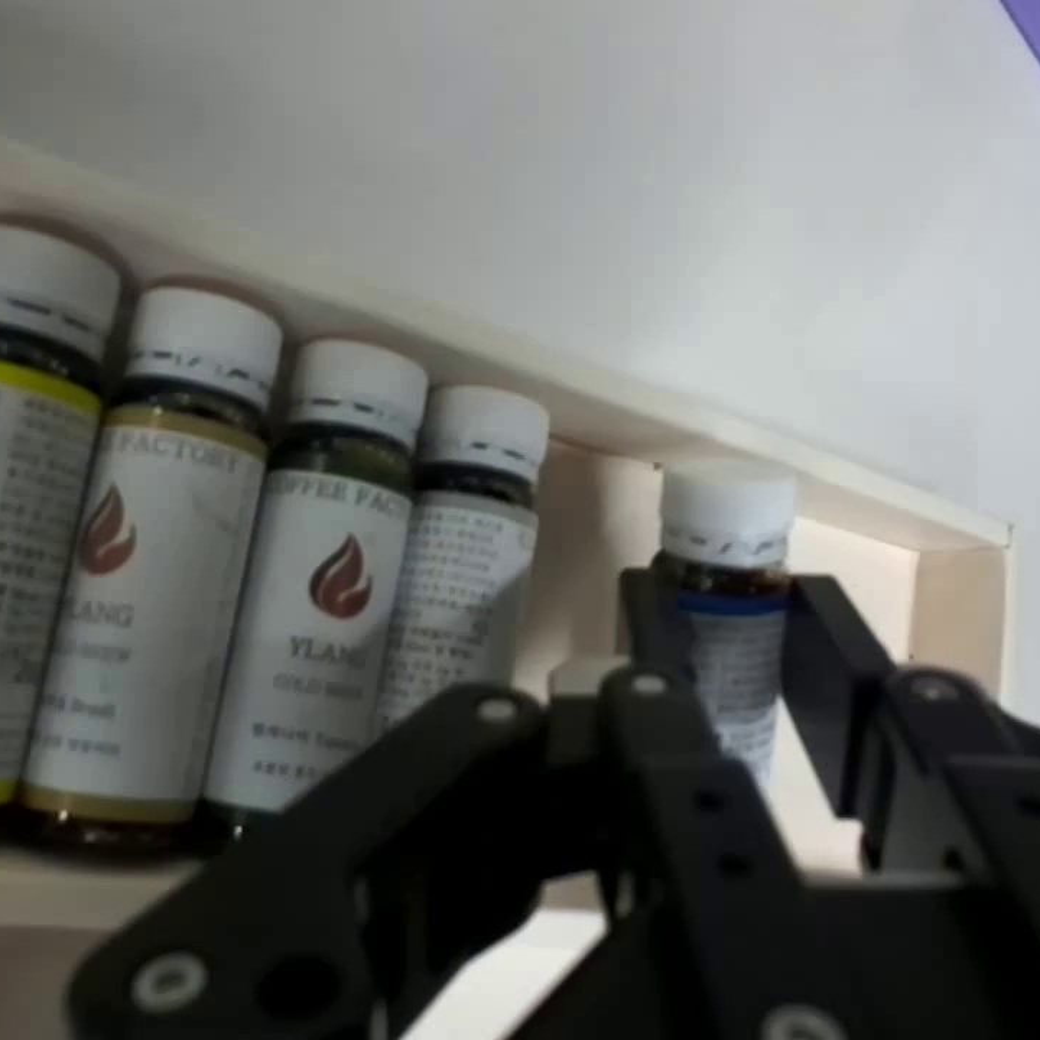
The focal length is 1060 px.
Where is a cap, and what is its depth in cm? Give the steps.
Position in the image: (28, 283)
Edge pixels: (19, 328), (47, 235)
Size in pixels = sqrt((47 - 19)^2 + (328 - 235)^2) = 97 px
Actual size: about 1.4 cm
Depth = focal length * actual size / size in pixels = 1060 * 1.4 / 97 = 15.3 cm
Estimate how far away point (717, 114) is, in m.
0.24
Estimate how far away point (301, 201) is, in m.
0.19
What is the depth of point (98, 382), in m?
0.15
